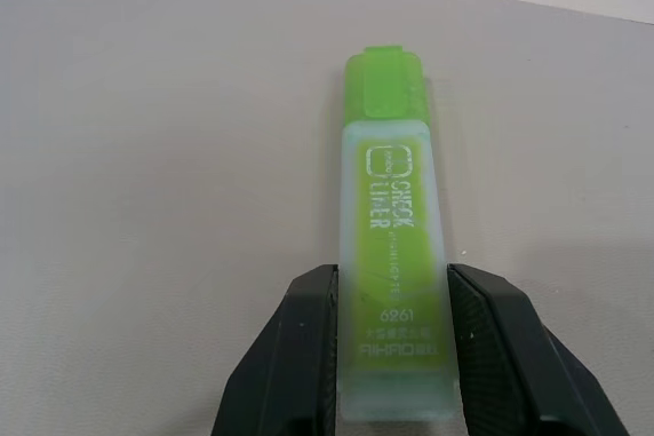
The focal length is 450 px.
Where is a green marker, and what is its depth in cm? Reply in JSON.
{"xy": [391, 255], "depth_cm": 9.9}
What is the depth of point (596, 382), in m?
0.064
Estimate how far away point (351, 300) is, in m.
0.094
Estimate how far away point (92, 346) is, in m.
0.103
